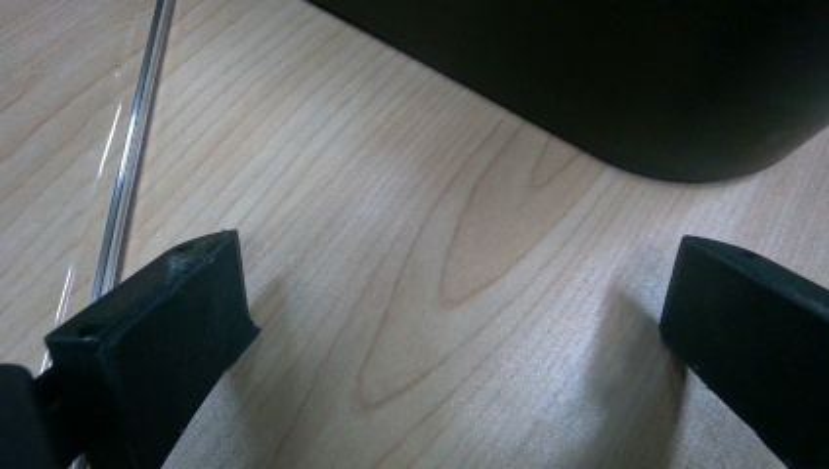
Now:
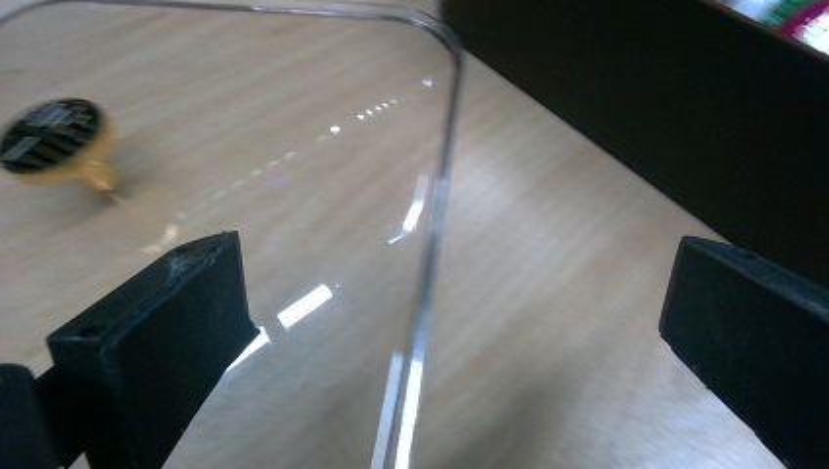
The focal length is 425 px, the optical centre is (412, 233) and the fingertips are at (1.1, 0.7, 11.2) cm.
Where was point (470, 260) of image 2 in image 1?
[184, 196]
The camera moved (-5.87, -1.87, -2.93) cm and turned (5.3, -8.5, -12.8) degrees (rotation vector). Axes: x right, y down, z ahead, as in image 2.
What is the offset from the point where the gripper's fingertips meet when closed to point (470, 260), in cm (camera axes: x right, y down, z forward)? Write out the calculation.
In image 1: (184, 196)
Lens distortion: small
Corrected for the turn = (184, 196) rotated by (-5.3, 8.5, 12.8) degrees = (269, 197)
Disparity in x = 269 − 470 = -201 px
Pixels from centre = 269 − 412 = -143 px
Depth = (focal length × move right − pixels from centre × move ahead) / disparity = (425 × (-5.87) − (-143) × (-2.93)) / (-201) = (-2494.75 − 418.99) / (-201) = -2913.74 / (-201) = 14.5 cm
Right of the camera = (x − centre x) × depth / focal length = (470 − 412) × 14.5 / 425 = 2.0 cm
Down from the camera = (y − centre y) × depth / focal length = (260 − 233) × 14.5 / 425 = 0.9 cm
Offset = (right, down, depth) − fingertips = (2.0, 0.9, 14.5) − (1.1, 0.7, 11.2) = (0.9, 0.2, 3.3) cm
Would closing now pinch that exact spot? no
